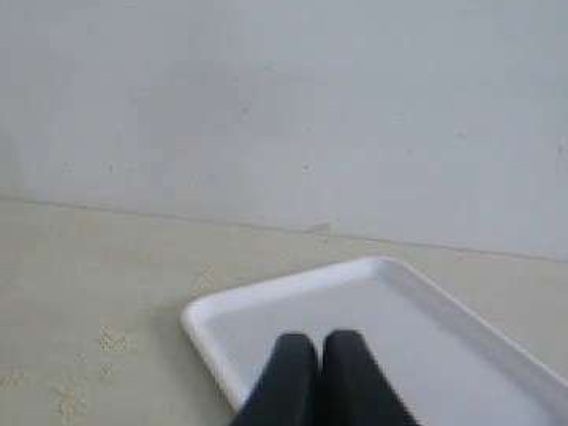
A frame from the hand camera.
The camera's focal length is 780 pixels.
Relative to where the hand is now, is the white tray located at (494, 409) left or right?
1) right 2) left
1

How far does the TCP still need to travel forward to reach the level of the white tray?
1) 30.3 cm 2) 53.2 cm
1

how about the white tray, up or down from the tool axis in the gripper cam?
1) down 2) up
1

